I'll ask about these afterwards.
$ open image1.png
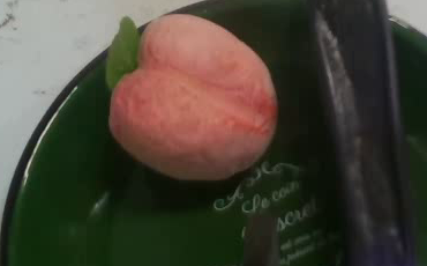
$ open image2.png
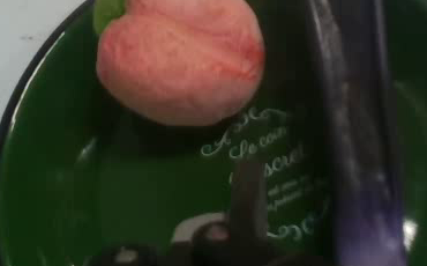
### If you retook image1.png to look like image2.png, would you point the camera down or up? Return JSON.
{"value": "down"}

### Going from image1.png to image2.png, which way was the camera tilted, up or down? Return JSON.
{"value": "down"}

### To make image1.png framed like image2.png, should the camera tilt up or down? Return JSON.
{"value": "down"}

